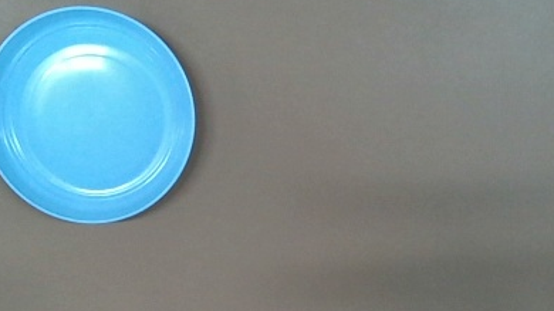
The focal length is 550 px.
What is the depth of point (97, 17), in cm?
49.5
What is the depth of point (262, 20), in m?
0.508
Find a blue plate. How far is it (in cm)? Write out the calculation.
Pixel: (85, 100)
Edges: (87, 7), (87, 222)
Size in the image = 222 − 7 = 215 px
Real size ≈ 19.8 cm
Depth = focal length × real size ÷ size in the image = 550 × 19.8 ÷ 215 = 50.7 cm
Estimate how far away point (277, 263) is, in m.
0.562
